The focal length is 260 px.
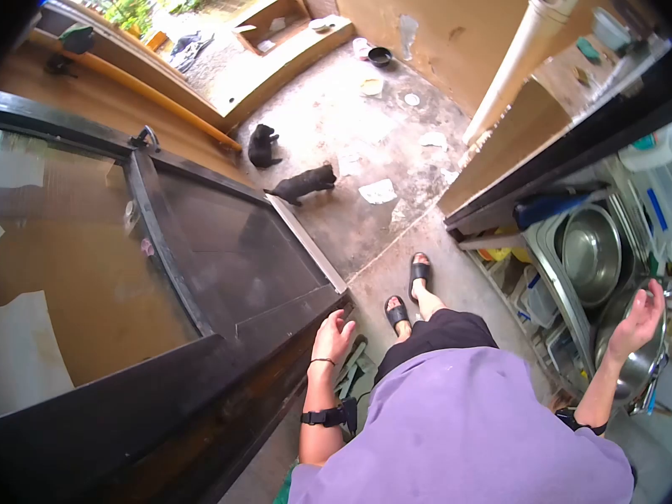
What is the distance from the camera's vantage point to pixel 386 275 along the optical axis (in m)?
1.361

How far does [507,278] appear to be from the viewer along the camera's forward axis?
118.3 centimetres

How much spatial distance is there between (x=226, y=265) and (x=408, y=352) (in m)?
1.135

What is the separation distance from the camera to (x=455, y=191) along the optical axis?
0.929m

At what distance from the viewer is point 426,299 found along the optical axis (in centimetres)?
106.0

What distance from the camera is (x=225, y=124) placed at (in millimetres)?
1545

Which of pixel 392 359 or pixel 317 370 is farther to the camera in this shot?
pixel 392 359

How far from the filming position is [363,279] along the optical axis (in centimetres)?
138.7

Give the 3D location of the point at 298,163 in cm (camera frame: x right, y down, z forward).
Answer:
(-23.3, -54.5, 152.6)

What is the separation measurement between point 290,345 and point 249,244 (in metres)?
0.894

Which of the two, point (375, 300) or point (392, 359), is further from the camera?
point (375, 300)

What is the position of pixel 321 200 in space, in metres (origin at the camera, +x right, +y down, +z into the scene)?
(-0.085, -0.295, 1.479)

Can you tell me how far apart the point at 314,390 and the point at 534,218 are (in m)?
0.668

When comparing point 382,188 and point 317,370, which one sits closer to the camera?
point 317,370

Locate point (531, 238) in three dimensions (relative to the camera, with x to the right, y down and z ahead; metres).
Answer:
(0.516, -0.043, 0.544)

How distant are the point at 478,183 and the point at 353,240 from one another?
83.0 cm

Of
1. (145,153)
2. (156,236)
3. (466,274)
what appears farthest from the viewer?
(466,274)

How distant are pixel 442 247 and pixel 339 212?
23.65 inches

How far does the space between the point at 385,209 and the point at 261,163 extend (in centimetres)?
83.7

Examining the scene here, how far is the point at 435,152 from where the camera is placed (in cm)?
135.3

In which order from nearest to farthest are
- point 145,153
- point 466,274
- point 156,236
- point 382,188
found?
point 156,236 → point 145,153 → point 466,274 → point 382,188

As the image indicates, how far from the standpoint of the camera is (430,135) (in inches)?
53.51

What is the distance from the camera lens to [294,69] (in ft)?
4.671
